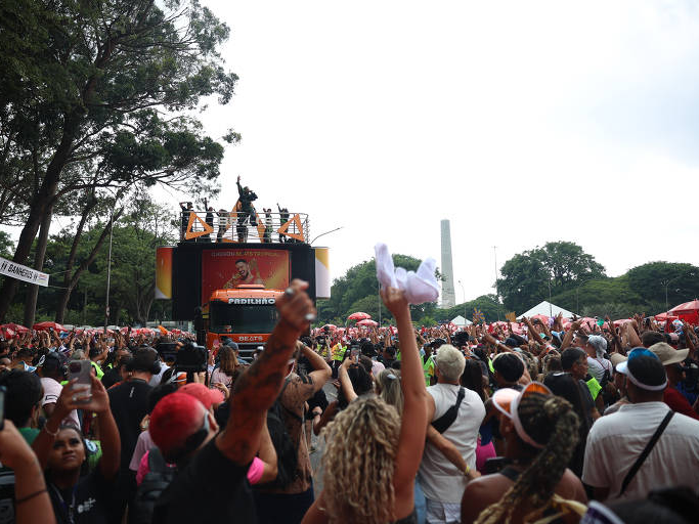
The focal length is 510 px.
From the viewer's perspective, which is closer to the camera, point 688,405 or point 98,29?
point 688,405

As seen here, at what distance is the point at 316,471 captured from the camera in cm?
275

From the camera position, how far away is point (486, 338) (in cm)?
793

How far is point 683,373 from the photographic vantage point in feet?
15.2

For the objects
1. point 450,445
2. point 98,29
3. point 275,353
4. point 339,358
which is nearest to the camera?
point 275,353

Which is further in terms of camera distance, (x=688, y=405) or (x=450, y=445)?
(x=688, y=405)

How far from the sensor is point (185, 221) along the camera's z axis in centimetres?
2289

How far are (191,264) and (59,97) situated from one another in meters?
7.60

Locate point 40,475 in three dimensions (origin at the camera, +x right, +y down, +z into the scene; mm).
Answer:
(-1233, 851, 1995)

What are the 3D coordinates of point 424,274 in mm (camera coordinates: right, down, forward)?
(327, 56, 2252)

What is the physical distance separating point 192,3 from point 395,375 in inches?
1021

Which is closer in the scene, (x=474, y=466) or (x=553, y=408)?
(x=553, y=408)

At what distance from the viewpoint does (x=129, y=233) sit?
155 feet

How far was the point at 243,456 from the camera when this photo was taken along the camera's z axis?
6.31ft

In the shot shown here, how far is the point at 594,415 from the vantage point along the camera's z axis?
4.57 meters

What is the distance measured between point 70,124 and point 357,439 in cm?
2333

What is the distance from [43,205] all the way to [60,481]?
2285 centimetres

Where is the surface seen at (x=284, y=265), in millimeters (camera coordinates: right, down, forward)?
(-2795, 155, 21610)

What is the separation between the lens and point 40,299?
55.3 m

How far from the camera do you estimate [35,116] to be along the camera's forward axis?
19820 millimetres

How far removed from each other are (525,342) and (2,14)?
48.3 ft

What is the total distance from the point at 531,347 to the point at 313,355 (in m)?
5.68

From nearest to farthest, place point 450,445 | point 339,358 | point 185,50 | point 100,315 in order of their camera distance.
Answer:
1. point 450,445
2. point 339,358
3. point 185,50
4. point 100,315
